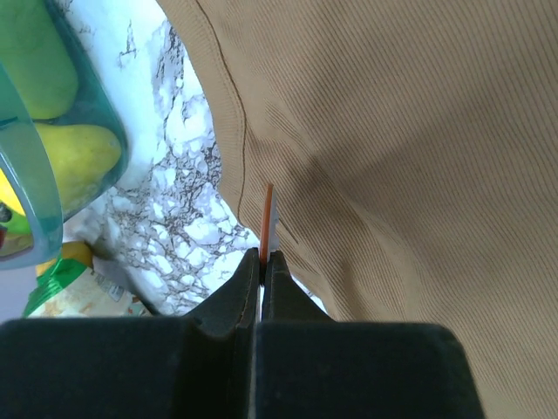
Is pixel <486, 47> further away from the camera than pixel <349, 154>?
no

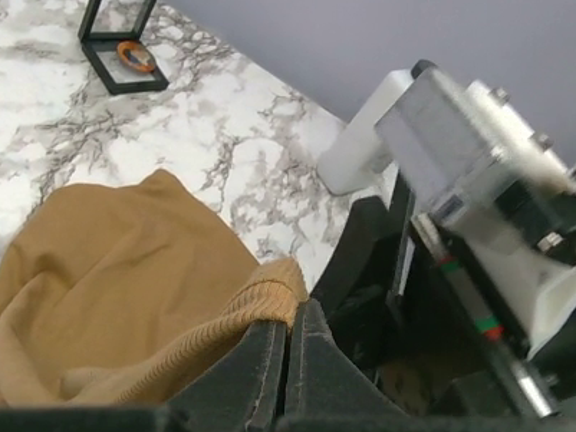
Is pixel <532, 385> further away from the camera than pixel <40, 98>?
no

